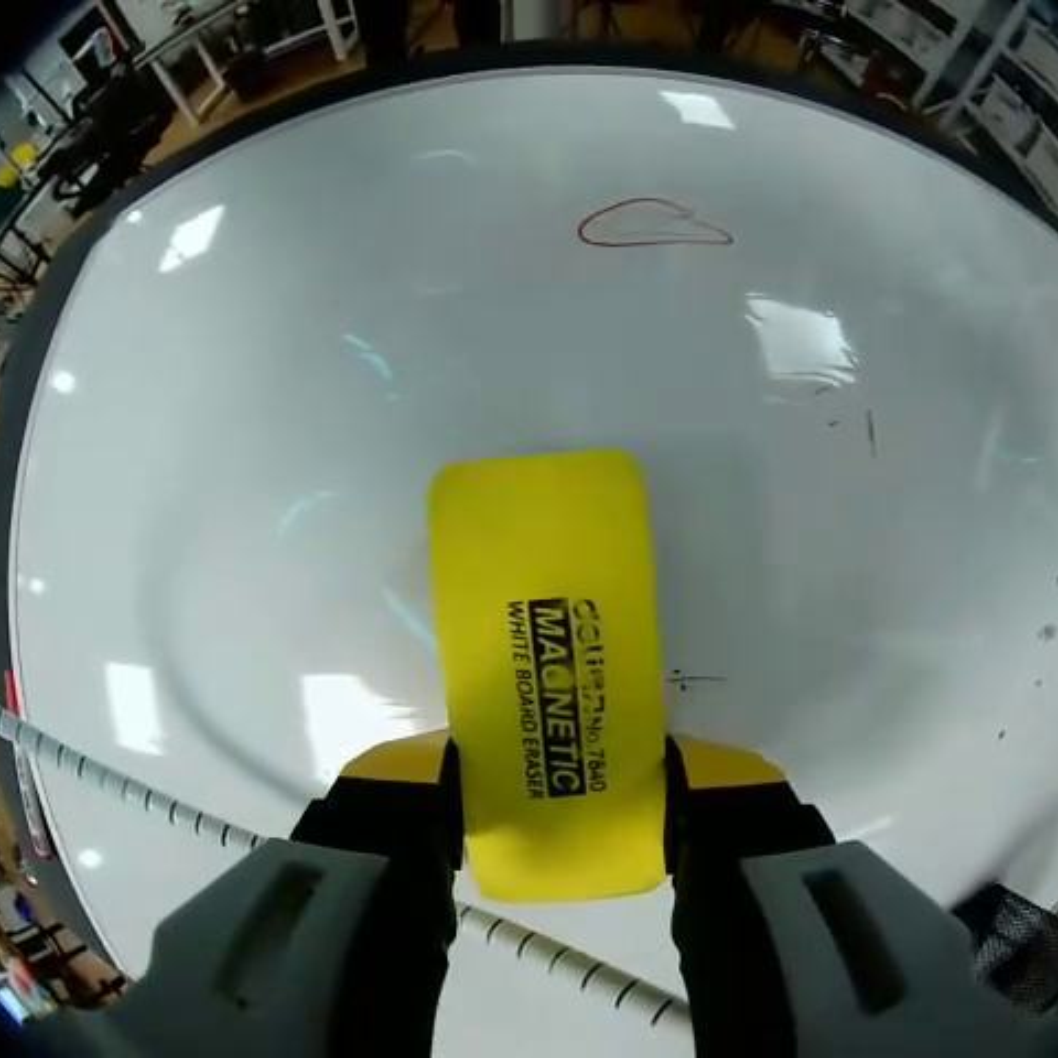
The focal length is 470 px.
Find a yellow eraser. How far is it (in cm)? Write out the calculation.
Position in the image: (538, 538)
Endpoints: (446, 685), (659, 670)
Span in the image = √((659 - 446)² + (685 - 670)²) = 214 px
True span ≈ 4.5 cm
Depth = focal length · true span / span in the image = 470 · 4.5 / 214 = 9.9 cm
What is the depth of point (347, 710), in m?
0.120
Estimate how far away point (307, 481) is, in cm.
12.9
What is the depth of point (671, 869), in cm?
7.7
